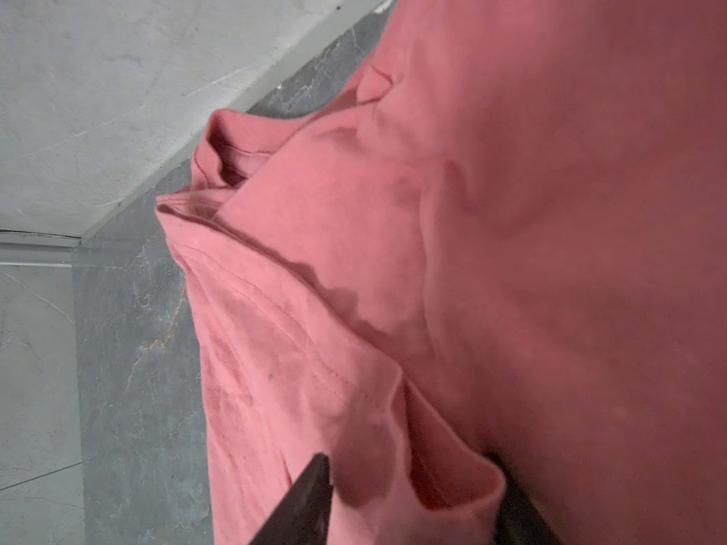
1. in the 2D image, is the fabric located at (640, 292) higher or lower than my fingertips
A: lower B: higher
B
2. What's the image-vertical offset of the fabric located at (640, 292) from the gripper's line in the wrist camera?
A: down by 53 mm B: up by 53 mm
B
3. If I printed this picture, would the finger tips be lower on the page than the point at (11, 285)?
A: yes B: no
A
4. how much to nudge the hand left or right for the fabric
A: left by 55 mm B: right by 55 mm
B
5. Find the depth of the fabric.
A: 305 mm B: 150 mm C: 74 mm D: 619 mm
C
